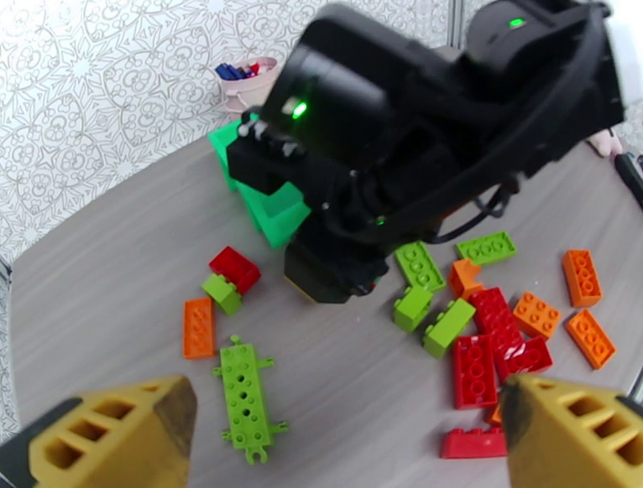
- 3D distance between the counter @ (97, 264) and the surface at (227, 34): 420 millimeters
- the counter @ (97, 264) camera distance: 414 millimeters
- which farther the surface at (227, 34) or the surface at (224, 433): The surface at (227, 34)
